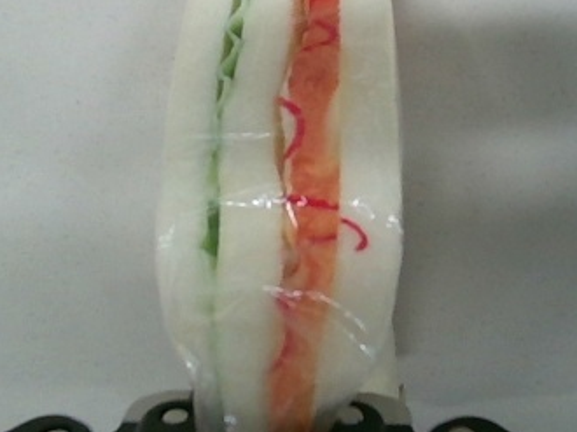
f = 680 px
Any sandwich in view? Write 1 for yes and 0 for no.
1

